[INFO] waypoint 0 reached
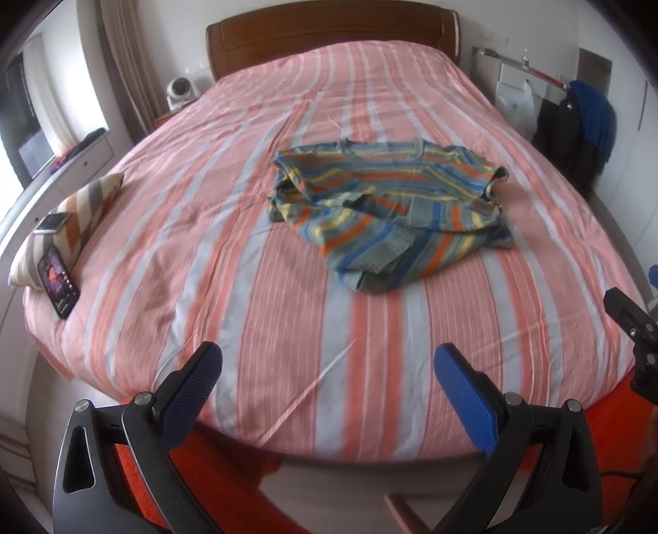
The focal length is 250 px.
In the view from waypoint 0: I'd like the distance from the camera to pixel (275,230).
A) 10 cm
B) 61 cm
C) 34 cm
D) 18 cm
C)
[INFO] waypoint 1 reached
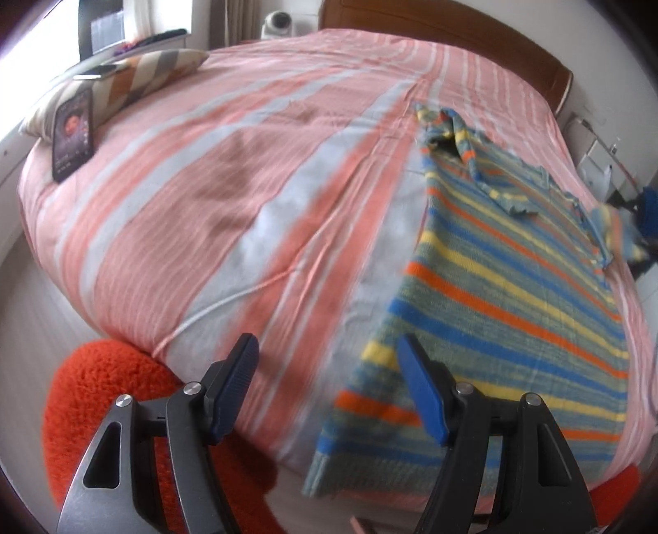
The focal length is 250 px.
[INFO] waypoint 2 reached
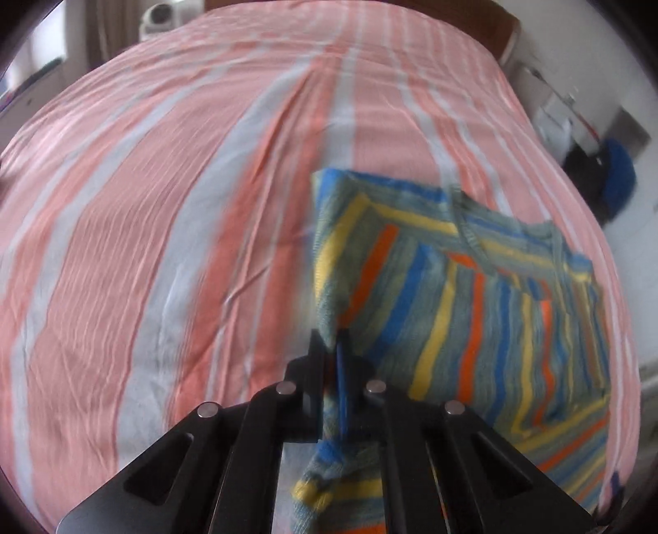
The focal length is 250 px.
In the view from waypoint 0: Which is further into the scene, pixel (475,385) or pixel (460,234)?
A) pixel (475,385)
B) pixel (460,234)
B)
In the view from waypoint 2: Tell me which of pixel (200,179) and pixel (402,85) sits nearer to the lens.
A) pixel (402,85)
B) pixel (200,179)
B)
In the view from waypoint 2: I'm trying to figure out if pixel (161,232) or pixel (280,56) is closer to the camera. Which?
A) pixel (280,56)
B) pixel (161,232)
B)
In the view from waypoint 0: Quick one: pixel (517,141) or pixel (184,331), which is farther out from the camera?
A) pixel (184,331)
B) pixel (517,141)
B)
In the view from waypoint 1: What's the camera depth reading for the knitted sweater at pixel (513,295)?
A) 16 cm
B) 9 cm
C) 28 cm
A)
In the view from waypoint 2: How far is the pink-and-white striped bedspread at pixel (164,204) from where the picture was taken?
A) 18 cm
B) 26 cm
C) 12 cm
C)
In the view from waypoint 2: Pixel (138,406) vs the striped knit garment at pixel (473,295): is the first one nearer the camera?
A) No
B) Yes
B)
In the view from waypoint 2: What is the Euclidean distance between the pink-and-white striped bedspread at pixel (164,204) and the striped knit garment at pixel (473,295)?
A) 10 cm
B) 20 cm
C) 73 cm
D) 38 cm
B)
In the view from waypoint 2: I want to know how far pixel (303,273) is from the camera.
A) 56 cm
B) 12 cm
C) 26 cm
B)
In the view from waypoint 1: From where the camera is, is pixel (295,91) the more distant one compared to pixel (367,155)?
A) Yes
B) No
A)
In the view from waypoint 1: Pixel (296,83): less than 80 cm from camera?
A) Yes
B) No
A)
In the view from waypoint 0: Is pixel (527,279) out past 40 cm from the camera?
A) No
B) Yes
A)
